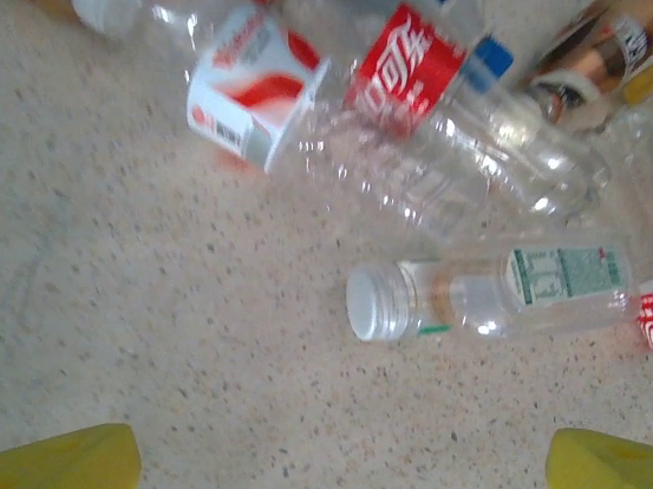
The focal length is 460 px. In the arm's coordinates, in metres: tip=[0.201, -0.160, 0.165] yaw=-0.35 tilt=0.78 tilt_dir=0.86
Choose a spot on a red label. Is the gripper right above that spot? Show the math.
Red label: at (409, 67)
Going straight down, the gripper lands at: (242, 418)
Offset right in the image ≈ 0.071 m
Offset up in the image ≈ 0.181 m
Image right, in the arm's axes = (cos(yaw), sin(yaw)) = (cos(-0.35), sin(-0.35)) = (0.939, -0.343)
Image up, in the arm's axes = (-sin(yaw), cos(yaw)) = (0.343, 0.939)
Move = offset right × image right + offset up × image up = 0.071 × (0.939, -0.343) + 0.181 × (0.343, 0.939) = (0.129, 0.146) m
Target = tip + move = (0.201, -0.160) + (0.129, 0.146) = (0.330, -0.014) m
Length of the move = √(0.129² + 0.146²) = 0.195 m
Lined up (within 0.02 m)? 0.195 ≥ 0.02, so no
